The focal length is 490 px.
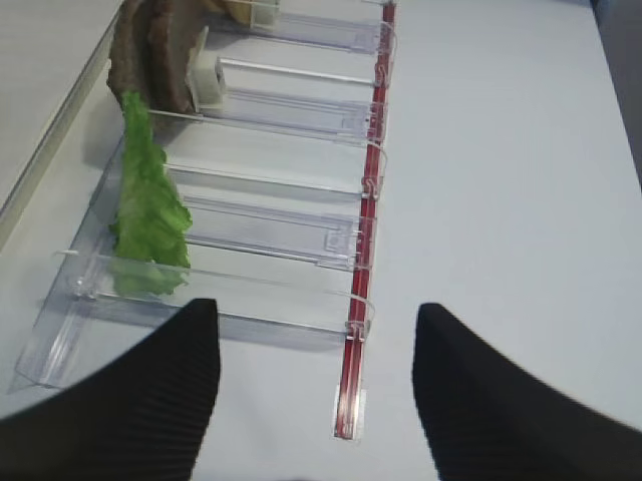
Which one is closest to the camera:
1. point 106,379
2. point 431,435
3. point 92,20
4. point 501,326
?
point 106,379

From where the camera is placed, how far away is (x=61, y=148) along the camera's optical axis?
359 mm

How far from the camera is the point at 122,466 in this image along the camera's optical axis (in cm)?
6.6

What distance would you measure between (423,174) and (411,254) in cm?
7.0

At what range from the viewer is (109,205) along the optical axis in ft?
1.100

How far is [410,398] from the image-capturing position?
0.280m

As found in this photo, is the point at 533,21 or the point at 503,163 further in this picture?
the point at 533,21

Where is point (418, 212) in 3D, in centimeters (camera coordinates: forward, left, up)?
(34.7, -6.8, 0.9)

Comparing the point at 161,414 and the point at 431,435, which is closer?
the point at 161,414

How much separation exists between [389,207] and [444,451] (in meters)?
0.258

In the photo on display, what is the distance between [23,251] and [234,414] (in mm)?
172

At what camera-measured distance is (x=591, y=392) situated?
28.8 cm

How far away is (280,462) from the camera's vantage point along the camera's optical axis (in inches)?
10.22

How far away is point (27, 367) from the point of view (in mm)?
277

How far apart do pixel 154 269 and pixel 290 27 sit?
0.276 meters

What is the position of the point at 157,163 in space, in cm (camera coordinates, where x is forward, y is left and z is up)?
(24.1, 8.1, 3.0)

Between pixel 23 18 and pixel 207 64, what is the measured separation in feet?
0.677

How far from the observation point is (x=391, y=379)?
28.5 centimetres

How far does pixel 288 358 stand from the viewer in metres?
0.288

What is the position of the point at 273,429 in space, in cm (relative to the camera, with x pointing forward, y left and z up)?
(26.8, 2.7, -11.1)

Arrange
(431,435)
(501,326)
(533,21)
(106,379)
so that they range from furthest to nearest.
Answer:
(533,21) > (501,326) > (431,435) > (106,379)

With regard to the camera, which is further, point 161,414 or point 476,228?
point 476,228

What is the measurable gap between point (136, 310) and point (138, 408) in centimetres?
24.4
